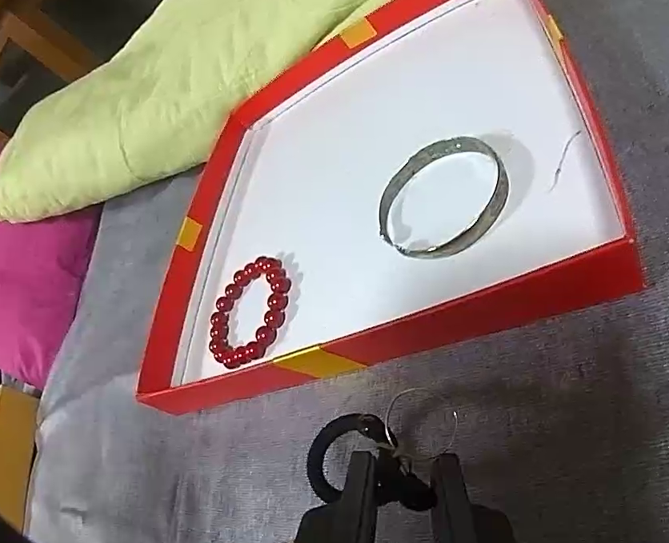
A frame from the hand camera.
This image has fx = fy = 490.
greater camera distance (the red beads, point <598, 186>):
red beads
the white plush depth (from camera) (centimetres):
can't see any white plush
